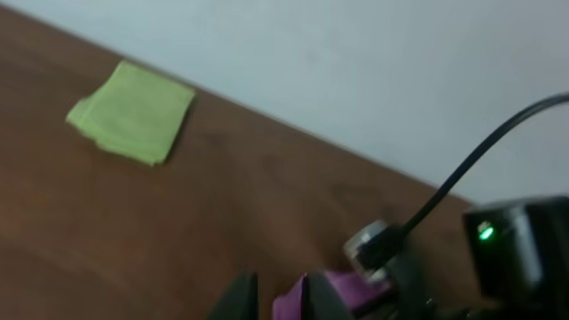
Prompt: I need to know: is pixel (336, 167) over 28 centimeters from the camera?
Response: yes

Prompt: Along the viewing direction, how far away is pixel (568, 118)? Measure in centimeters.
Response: 64.5 centimeters

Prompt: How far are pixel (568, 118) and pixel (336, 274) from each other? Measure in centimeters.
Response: 43.6 centimeters

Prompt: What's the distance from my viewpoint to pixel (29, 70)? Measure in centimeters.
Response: 57.1 centimeters

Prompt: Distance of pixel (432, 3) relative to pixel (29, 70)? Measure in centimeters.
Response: 56.4 centimeters

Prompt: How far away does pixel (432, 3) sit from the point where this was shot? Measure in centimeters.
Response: 56.8 centimeters

